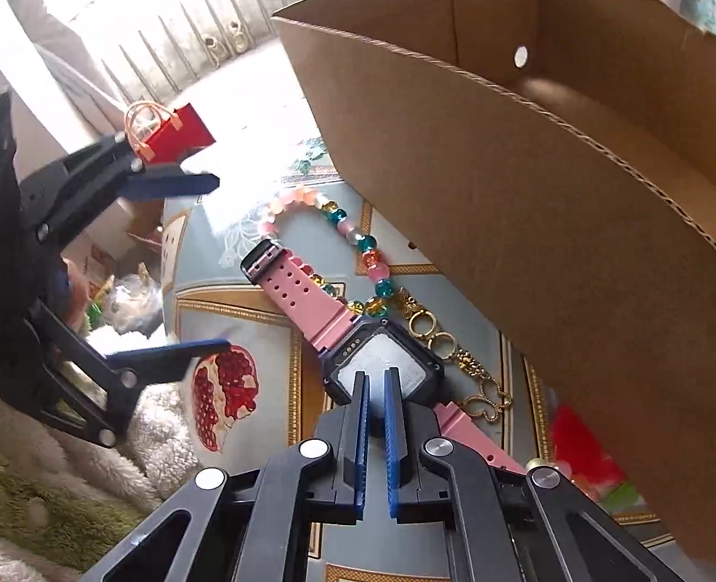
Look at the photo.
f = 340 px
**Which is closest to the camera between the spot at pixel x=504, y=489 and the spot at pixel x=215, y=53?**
spot at pixel x=504, y=489

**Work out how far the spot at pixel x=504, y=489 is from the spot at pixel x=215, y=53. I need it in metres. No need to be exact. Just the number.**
2.76

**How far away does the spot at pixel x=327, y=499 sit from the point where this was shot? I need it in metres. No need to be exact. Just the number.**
0.06

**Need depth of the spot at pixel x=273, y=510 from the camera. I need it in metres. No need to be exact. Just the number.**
0.05

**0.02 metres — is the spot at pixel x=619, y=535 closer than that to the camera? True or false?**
False

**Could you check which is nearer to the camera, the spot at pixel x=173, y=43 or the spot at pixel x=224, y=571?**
spot at pixel x=224, y=571

